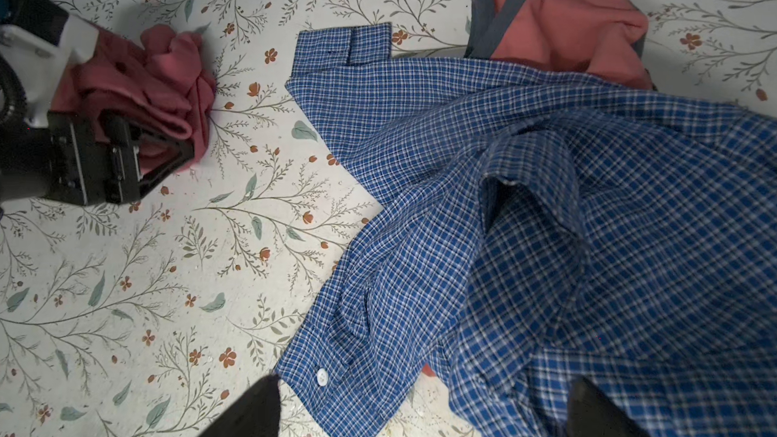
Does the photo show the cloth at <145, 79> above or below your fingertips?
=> above
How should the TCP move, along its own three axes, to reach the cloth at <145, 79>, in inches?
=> left: 10.0, up: 2.0, forward: 10.3
